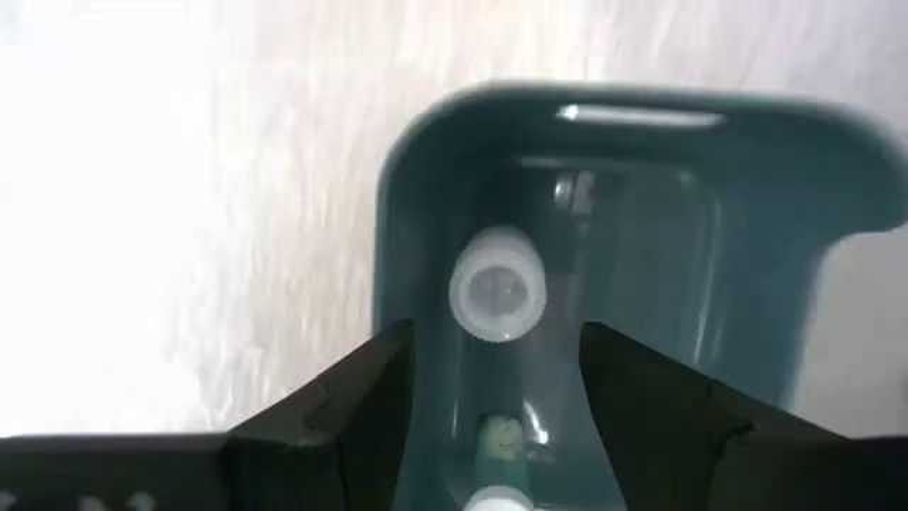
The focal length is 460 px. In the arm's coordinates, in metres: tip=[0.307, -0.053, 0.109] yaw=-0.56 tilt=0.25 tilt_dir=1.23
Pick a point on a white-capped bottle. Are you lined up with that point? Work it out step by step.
White-capped bottle: pixel (498, 286)
Where the gripper would land: (496, 302)
Error right in the picture: about 0.001 m
Error up in the picture: about 0.006 m
Picture right, in the arm's axes = (cos(yaw), sin(yaw)) = (cos(-0.56), sin(-0.56)) = (0.847, -0.531)
Picture up, in the arm's axes = (-sin(yaw), cos(yaw)) = (0.531, 0.847)
Move = error right * picture right + error up * picture up = 0.001 * (0.847, -0.531) + 0.006 * (0.531, 0.847) = (0.004, 0.005) m
Goal = tip + move = (0.307, -0.053) + (0.004, 0.005) = (0.311, -0.048) m
Distance to move = sqrt(0.004^2 + 0.005^2) = 0.006 m
Lined up (within 0.02 m)? 0.006 < 0.02, so yes
